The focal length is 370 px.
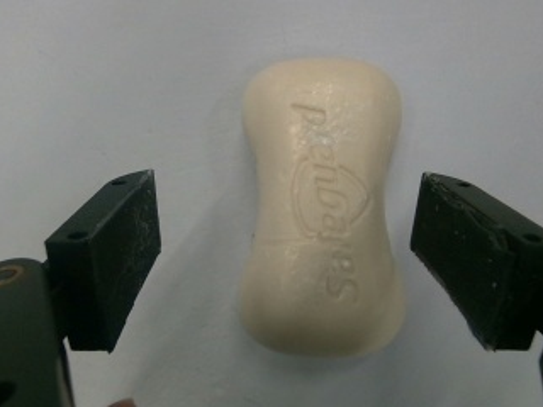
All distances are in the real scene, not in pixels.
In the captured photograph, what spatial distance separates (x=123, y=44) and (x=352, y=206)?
0.11m

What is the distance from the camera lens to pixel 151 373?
133 mm

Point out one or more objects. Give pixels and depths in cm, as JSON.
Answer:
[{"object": "cream soap bar", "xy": [319, 204], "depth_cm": 10.7}]

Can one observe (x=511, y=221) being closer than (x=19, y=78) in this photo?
Yes

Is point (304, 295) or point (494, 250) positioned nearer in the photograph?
point (494, 250)

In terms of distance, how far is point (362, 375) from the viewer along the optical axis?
13.2 cm

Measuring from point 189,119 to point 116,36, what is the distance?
46 millimetres

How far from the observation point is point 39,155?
0.468 ft

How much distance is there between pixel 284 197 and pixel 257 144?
2.0cm

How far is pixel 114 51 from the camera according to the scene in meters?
0.15

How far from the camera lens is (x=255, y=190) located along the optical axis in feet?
0.46

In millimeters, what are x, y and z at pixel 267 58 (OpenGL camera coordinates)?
(-2, 57, -144)

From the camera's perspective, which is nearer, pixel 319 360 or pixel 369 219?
pixel 369 219

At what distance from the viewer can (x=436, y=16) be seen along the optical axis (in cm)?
14.4

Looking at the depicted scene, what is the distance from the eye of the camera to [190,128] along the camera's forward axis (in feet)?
0.47

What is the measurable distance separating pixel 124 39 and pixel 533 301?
6.21 inches

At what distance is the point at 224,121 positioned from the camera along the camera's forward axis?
142mm

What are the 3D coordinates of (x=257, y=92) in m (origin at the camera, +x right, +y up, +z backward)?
(-0.005, 0.036, -0.118)
